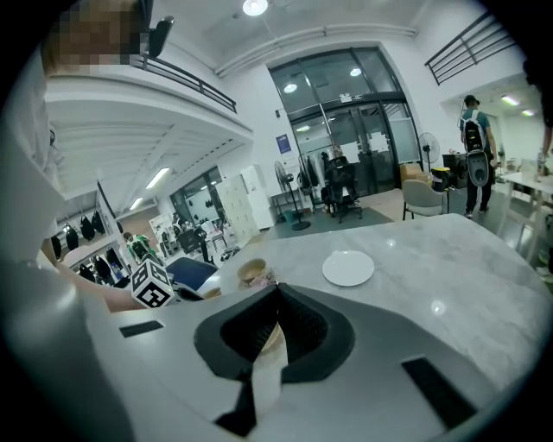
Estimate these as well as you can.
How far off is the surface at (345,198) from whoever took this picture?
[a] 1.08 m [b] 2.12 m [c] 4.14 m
b

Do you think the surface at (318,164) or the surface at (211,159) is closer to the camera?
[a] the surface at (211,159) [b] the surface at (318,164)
b

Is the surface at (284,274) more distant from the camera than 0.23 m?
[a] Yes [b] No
a

